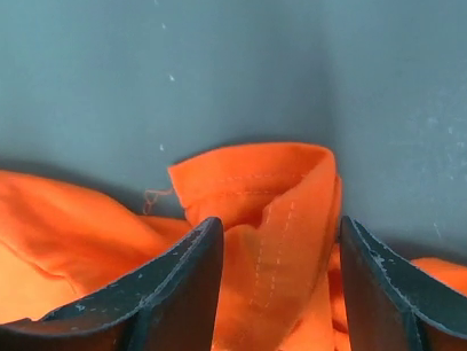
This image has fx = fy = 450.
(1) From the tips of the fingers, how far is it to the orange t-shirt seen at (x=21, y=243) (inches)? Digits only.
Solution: 3.7
